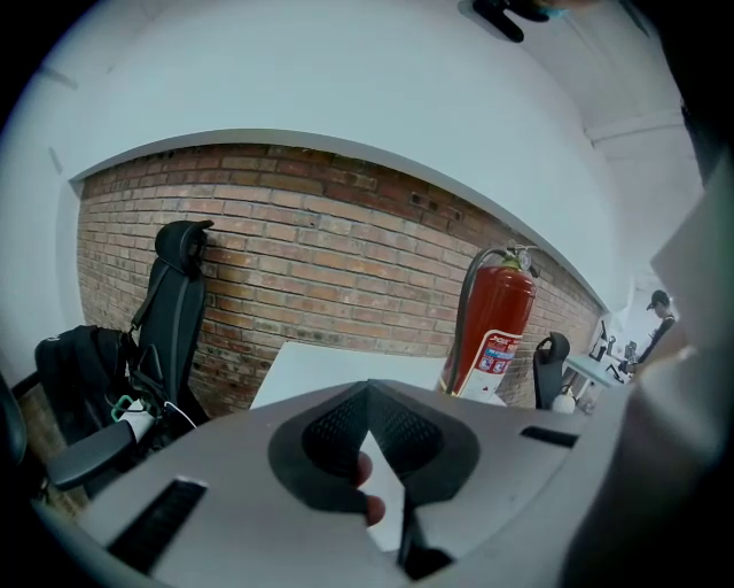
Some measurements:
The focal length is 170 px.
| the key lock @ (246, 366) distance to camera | Not in view |
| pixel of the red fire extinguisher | (496, 327) |
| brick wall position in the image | (321, 253) |
